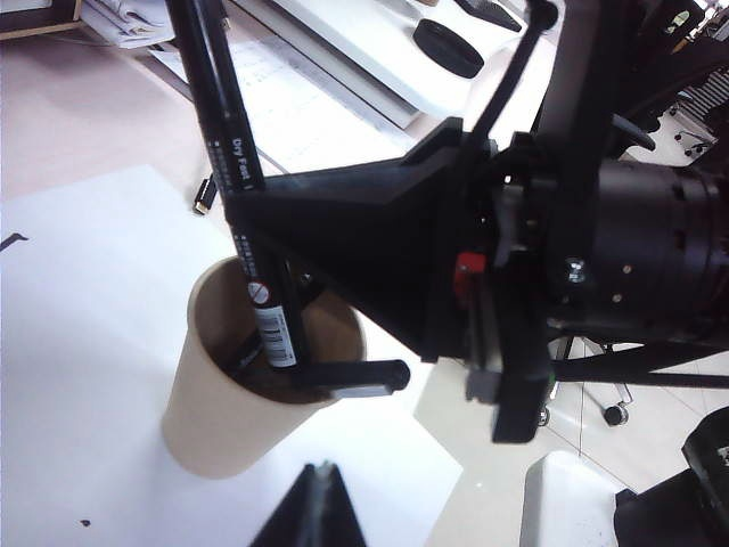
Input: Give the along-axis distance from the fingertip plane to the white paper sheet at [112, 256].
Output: 202 millimeters.
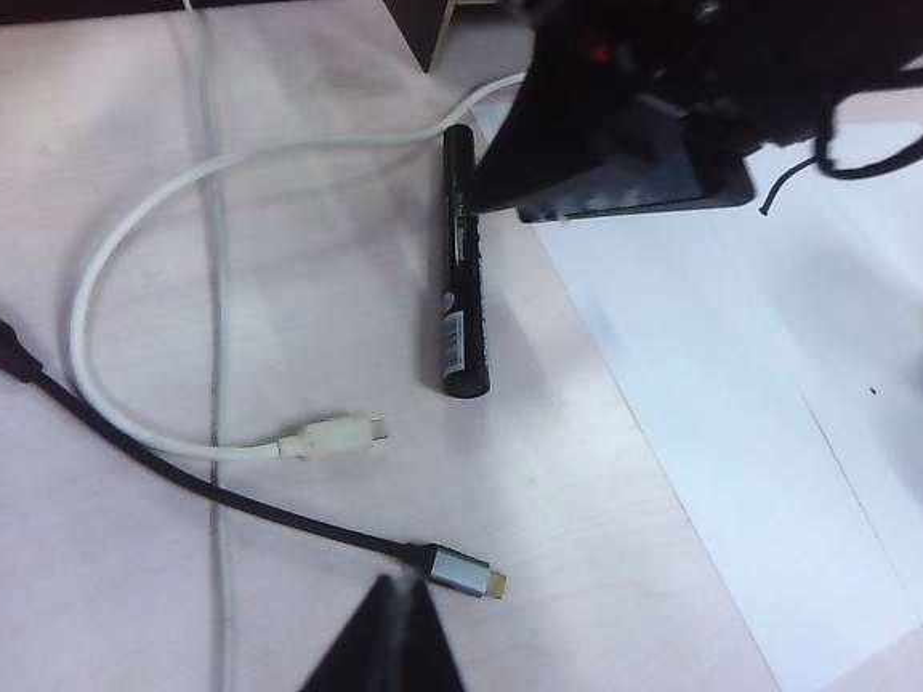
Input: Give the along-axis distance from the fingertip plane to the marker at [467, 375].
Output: 165 millimeters.
